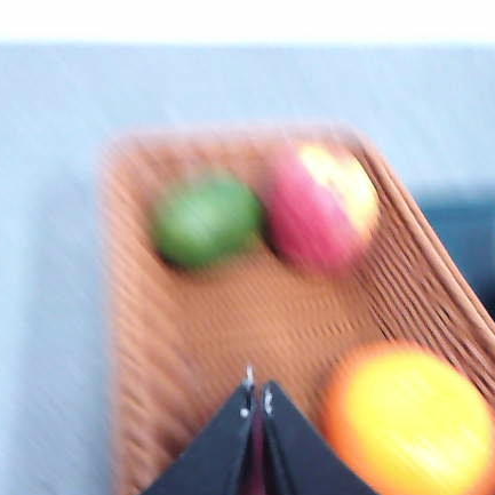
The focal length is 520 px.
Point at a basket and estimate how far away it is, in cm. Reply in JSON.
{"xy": [213, 330], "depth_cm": 32.8}
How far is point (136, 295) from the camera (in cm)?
27.4
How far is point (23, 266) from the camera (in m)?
0.37
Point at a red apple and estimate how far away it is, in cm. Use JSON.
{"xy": [324, 206], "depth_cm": 32.2}
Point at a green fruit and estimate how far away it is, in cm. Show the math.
Location: (206, 220)
Endpoints: (154, 243), (255, 195)
Apparent size = sqrt((255 - 154)^2 + (243 - 195)^2) = 112 px
True size ≈ 7.5 cm
Distance from the camera = focal length * true size / apparent size = 520 * 7.5 / 112 = 34.8 cm
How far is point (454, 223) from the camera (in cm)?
44.6
